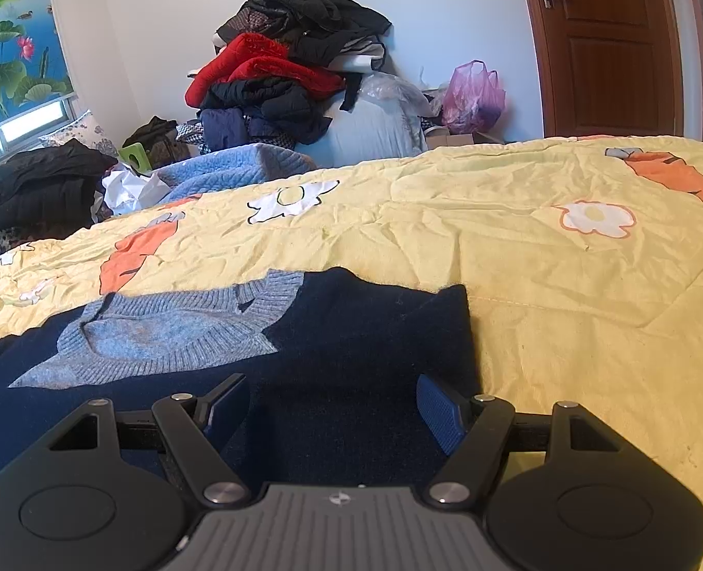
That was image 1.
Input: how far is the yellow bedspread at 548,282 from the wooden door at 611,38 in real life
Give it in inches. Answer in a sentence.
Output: In the real scene, the wooden door at 611,38 and the yellow bedspread at 548,282 are separated by 83.3 in, point to point.
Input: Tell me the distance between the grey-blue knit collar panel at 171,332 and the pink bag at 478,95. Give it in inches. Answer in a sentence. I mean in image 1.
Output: As the crow flies, the grey-blue knit collar panel at 171,332 to the pink bag at 478,95 is 66.9 in.
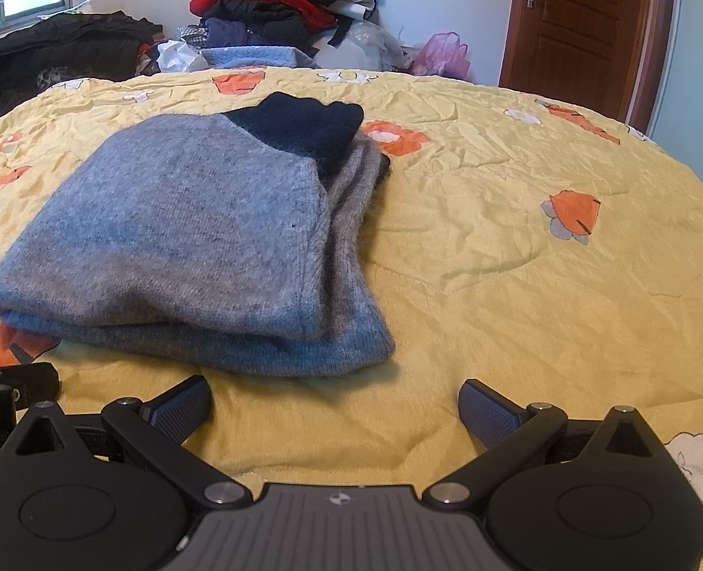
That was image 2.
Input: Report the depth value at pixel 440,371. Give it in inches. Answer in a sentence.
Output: Measured from the camera, pixel 440,371 is 6.5 in away.
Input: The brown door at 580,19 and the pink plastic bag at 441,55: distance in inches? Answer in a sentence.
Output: The brown door at 580,19 and the pink plastic bag at 441,55 are 39.1 in apart.
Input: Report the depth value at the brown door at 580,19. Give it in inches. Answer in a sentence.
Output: The estimated depth of the brown door at 580,19 from the camera is 61.8 in.
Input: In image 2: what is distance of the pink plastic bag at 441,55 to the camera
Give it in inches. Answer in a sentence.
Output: Relative to the camera, the pink plastic bag at 441,55 sits at a depth of 67.9 in.
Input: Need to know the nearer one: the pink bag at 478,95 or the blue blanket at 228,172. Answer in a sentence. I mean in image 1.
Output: In the comparison between the pink bag at 478,95 and the blue blanket at 228,172, the closer to the camera is the blue blanket.
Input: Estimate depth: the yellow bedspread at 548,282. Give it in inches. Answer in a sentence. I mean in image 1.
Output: By my estimate, the yellow bedspread at 548,282 is 7.7 in from the camera.
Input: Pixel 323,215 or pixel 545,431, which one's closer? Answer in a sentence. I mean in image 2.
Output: Comparing pixel 545,431 with pixel 323,215, the nearer to the camera is pixel 545,431.
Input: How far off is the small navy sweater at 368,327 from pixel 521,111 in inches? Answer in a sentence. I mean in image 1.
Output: From pixel 521,111 to the small navy sweater at 368,327 it is 80.8 in.
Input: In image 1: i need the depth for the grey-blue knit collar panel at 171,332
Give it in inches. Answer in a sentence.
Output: Seen from the camera, the grey-blue knit collar panel at 171,332 lies at a depth of 9.2 in.
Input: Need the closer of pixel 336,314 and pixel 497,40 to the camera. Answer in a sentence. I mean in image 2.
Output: Checking pixel 336,314 against pixel 497,40, the one with less depth is pixel 336,314.
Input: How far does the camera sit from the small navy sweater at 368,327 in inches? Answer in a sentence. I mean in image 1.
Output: The small navy sweater at 368,327 sits 7.5 in from the camera.
